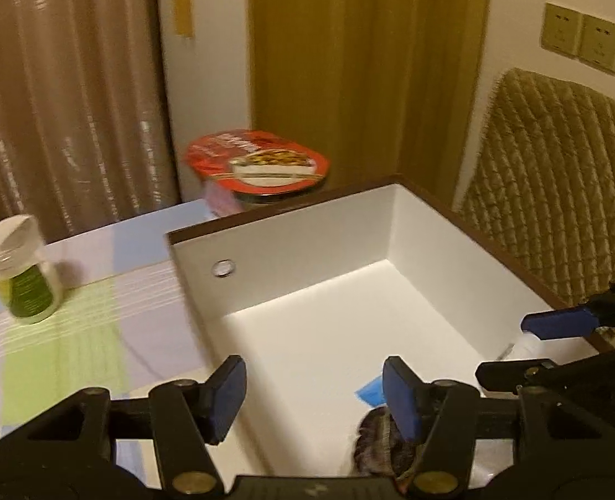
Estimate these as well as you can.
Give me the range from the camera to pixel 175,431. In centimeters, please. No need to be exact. The distance between the lens and pixel 175,431 is 7 centimeters.
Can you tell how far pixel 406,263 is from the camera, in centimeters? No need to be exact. The estimated depth of pixel 406,263 from the camera is 45 centimeters.
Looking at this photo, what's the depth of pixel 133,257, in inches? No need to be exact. Pixel 133,257 appears at a camera distance of 19 inches.
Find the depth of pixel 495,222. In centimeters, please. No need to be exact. From the viewpoint of this photo, pixel 495,222 is 76 centimeters away.
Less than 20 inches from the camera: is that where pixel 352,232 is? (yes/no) Yes.
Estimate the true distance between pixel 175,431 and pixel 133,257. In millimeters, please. The distance separating pixel 175,431 and pixel 133,257 is roughly 461 millimeters.
